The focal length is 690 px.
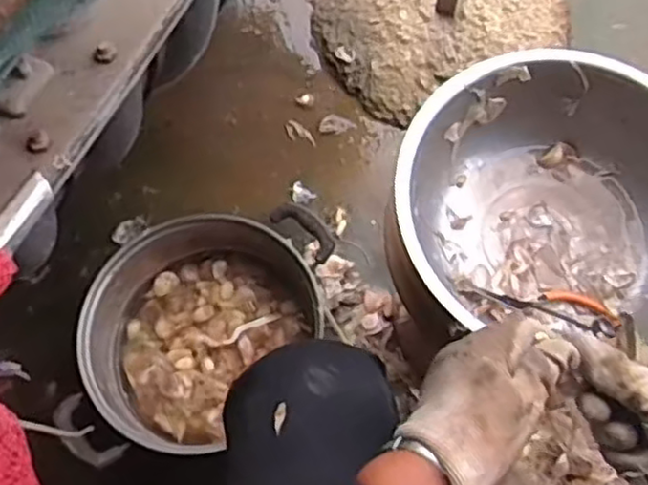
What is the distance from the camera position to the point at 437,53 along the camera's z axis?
1085 mm

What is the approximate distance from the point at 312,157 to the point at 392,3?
29.9 centimetres

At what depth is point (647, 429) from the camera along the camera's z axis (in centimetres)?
41.2

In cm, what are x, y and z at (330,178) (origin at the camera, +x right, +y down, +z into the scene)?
(1.0, -9.9, 106.4)

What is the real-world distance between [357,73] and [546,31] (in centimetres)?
32.4

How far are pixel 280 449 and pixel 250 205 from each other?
2.113ft

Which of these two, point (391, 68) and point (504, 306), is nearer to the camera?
point (504, 306)

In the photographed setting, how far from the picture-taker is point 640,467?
42.3 centimetres

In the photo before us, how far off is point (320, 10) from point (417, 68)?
0.20 m

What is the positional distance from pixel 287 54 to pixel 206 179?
0.822ft

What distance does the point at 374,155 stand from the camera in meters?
1.06

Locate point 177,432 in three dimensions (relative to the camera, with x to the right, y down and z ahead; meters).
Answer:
(-0.182, 0.237, 0.876)

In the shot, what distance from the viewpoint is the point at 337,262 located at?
3.269 ft

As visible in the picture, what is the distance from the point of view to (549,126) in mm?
736

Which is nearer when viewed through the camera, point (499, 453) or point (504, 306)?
point (499, 453)

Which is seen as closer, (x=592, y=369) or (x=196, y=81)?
(x=592, y=369)

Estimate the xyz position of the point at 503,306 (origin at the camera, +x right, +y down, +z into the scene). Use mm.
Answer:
(175, 63, 670)

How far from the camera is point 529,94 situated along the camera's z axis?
0.70 metres

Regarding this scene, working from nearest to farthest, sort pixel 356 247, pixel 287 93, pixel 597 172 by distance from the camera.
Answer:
1. pixel 597 172
2. pixel 356 247
3. pixel 287 93

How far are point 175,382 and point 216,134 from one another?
0.41m

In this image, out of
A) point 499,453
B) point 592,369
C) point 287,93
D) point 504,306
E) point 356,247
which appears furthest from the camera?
point 287,93

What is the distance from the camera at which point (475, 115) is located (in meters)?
0.70

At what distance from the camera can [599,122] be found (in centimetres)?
71.3
